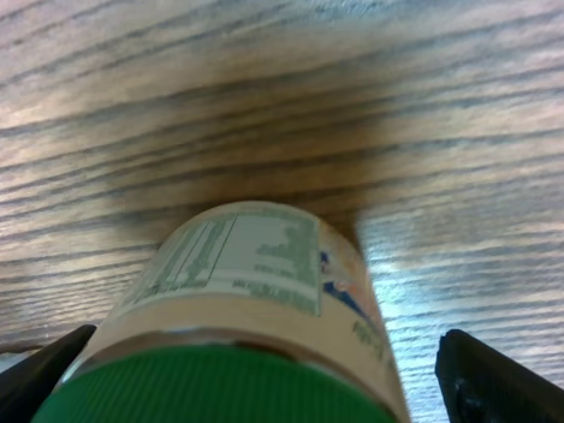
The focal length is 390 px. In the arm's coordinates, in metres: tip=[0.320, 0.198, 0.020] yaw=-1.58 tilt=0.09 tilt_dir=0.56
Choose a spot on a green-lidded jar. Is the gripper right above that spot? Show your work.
Green-lidded jar: pixel (239, 338)
Spot straight below the gripper: (279, 286)
Gap right in the picture: about -0.004 m
Gap up in the picture: about 0.026 m (measured parallel to the ground, though from here the point appears below the landing spot)
Picture right, in the arm's axes = (cos(yaw), sin(yaw)) = (cos(-1.58), sin(-1.58)) = (-0.009, -1.000)
Picture up, in the arm's axes = (-sin(yaw), cos(yaw)) = (1.000, -0.009)
Move = gap right * picture right + gap up * picture up = -0.004 * (-0.009, -1.000) + 0.026 * (1.000, -0.009) = (0.026, 0.004) m
New position = tip + move = (0.320, 0.198) + (0.026, 0.004) = (0.346, 0.202) m
Length of the move = sqrt(0.026^2 + 0.004^2) = 0.026 m
Lined up (within 0.02 m)? 0.026 >= 0.02, so no
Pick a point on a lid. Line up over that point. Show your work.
Lid: pixel (213, 382)
Spot straight below the gripper: (279, 286)
Gap right in the picture: about -0.007 m
Gap up in the picture: about 0.024 m (measured parallel to the ground, though from here the point appears below the landing spot)
Picture right, in the arm's axes = (cos(yaw), sin(yaw)) = (cos(-1.58), sin(-1.58)) = (-0.009, -1.000)
Picture up, in the arm's axes = (-sin(yaw), cos(yaw)) = (1.000, -0.009)
Move = gap right * picture right + gap up * picture up = -0.007 * (-0.009, -1.000) + 0.024 * (1.000, -0.009) = (0.024, 0.007) m
New position = tip + move = (0.320, 0.198) + (0.024, 0.007) = (0.344, 0.205) m
Length of the move = sqrt(0.024^2 + 0.007^2) = 0.025 m
Already lined up (within 0.02 m)? 0.025 >= 0.02, so no
